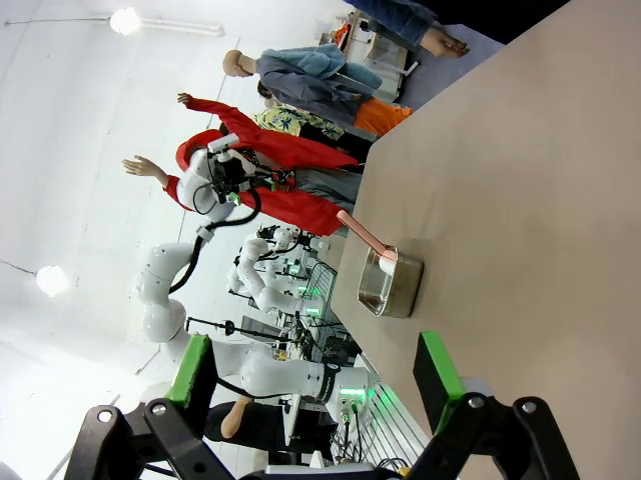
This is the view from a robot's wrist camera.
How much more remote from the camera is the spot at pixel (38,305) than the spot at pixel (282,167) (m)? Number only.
2.10
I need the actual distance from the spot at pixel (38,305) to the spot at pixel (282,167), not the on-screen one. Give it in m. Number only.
4.48
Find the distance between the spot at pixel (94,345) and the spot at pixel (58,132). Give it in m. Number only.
2.99
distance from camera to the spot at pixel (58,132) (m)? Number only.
3.84
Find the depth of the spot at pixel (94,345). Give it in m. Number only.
4.28
